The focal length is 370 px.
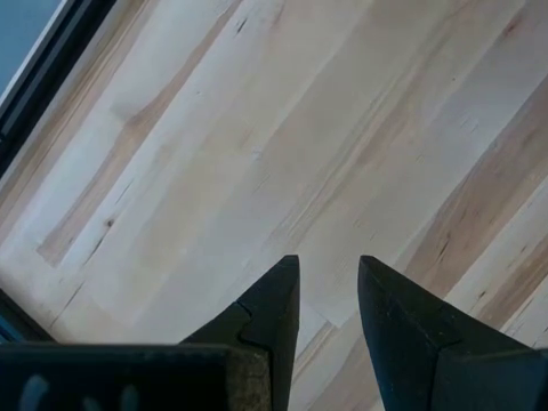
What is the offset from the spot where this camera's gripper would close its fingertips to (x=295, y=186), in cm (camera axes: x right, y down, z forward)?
(-0.1, -3.5, 18.4)

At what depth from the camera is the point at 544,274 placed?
0.250m

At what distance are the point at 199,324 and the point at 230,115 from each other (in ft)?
0.571

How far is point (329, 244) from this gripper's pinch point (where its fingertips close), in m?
0.180

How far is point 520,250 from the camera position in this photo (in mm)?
254

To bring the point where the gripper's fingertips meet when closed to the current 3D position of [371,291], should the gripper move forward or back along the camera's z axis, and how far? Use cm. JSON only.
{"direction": "back", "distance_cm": 1.9}

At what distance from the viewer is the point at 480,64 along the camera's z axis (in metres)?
0.261

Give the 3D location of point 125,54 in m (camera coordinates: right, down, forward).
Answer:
(-0.127, -0.130, 0.327)

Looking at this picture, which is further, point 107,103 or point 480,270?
point 107,103

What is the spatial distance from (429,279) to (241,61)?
0.226 metres

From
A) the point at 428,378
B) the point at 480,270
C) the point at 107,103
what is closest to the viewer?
the point at 428,378

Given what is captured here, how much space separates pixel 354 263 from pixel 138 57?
249mm

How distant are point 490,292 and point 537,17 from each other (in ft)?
0.664

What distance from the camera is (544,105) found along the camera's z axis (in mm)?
251

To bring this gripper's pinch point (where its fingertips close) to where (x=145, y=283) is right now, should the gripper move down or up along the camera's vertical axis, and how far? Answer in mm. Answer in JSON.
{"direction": "down", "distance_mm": 47}

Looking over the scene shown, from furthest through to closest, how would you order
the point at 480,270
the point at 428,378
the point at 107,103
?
the point at 107,103
the point at 480,270
the point at 428,378

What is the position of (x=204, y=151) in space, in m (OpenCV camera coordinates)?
(-0.056, -0.045, 0.310)

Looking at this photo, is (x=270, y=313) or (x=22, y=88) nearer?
(x=270, y=313)

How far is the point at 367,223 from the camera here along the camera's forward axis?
11.01 inches

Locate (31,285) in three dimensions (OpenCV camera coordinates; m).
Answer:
(-0.219, 0.073, 0.347)

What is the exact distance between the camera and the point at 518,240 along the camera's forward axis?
255 millimetres

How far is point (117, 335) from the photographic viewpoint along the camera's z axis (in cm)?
32.8

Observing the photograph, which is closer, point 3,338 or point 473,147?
point 473,147

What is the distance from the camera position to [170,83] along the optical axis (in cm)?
31.7

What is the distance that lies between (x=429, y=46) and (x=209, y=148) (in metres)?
0.189

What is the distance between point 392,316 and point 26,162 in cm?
37.4

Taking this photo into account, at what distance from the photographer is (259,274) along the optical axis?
11.76 inches
